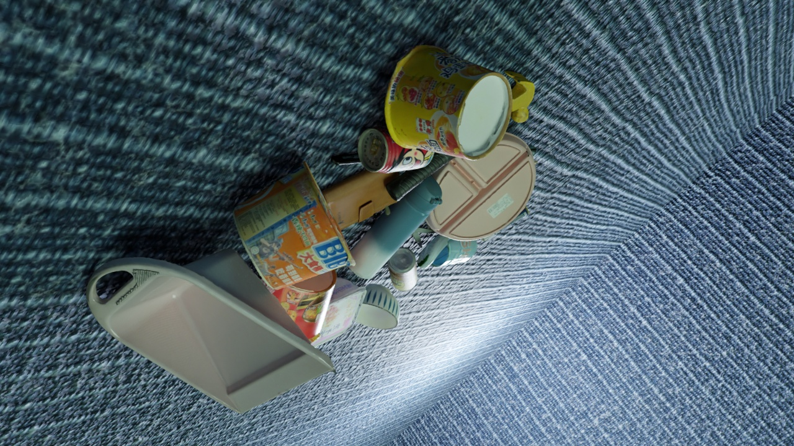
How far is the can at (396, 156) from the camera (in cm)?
79.9
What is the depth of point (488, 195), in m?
1.144
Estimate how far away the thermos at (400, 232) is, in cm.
99.3
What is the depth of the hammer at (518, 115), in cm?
90.1
